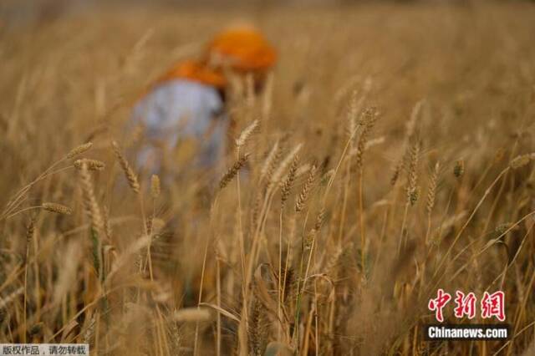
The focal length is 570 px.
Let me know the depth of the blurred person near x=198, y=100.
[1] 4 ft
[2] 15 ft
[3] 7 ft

3

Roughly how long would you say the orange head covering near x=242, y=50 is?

1 ft

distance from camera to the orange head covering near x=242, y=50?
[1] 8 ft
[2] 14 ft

1

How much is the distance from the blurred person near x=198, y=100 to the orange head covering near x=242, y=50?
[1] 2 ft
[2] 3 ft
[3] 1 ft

3

